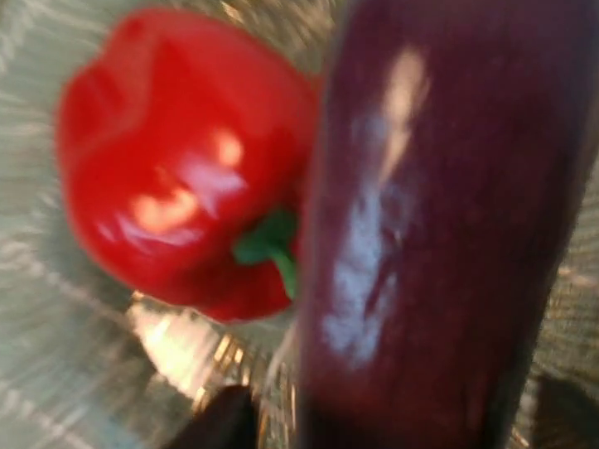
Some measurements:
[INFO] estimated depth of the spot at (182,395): 21.6 centimeters
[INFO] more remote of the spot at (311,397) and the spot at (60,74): The spot at (60,74)
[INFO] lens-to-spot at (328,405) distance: 9.9 centimeters
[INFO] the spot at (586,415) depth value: 9.1 centimeters
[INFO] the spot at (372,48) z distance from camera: 9.0 centimeters
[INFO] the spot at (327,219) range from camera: 9.4 centimeters
